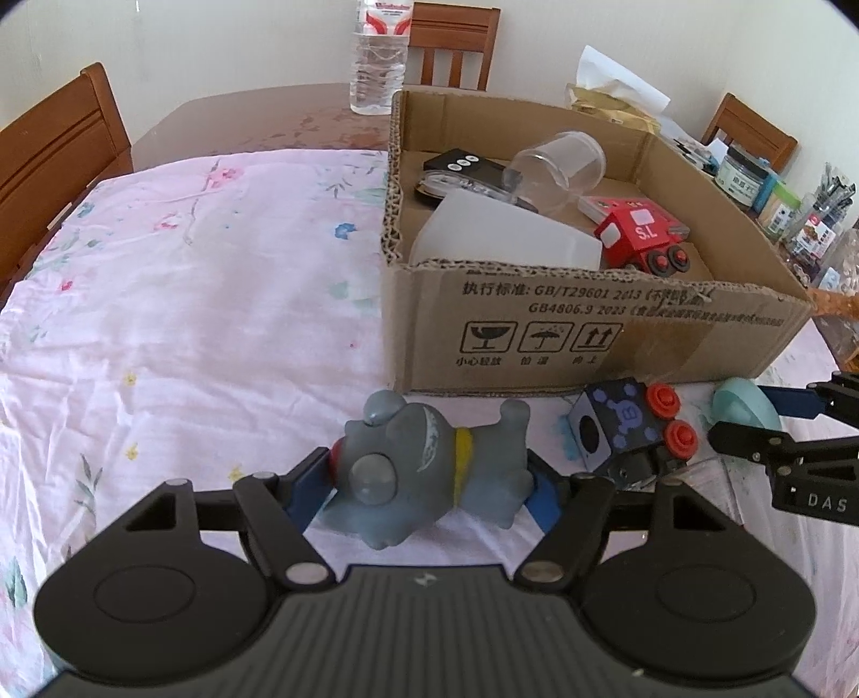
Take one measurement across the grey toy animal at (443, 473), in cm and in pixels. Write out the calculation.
True span: about 6.6 cm
Opposite edges: (331, 466), (532, 480)
Apparent span = sqrt((532 - 331)^2 + (480 - 466)^2) = 201 px
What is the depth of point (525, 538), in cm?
14.7
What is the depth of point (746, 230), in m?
0.205
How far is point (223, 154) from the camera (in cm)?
32.9
